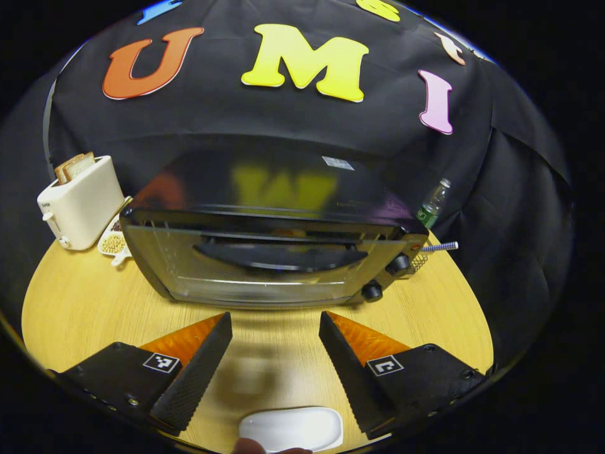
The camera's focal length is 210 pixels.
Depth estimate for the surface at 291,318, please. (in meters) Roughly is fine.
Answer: 0.27 meters or so.
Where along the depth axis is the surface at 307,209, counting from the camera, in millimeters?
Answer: Looks like 171 millimeters.
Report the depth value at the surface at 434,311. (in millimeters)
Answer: The depth is 309 millimeters.
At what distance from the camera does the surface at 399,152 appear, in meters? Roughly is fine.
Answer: 0.54 meters from the camera.
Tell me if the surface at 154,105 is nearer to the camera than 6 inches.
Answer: No.
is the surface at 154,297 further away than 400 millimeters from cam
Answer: No.
